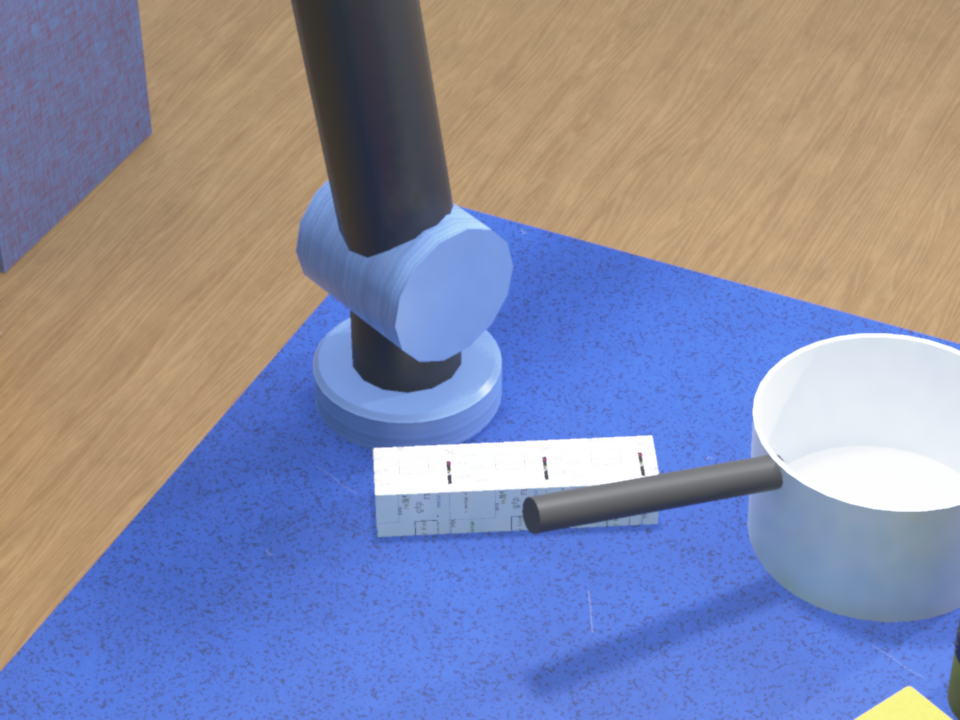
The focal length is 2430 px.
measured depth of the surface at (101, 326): 283 cm.
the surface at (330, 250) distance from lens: 157 cm.
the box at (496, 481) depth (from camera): 155 cm.
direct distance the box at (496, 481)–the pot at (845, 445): 25 cm.
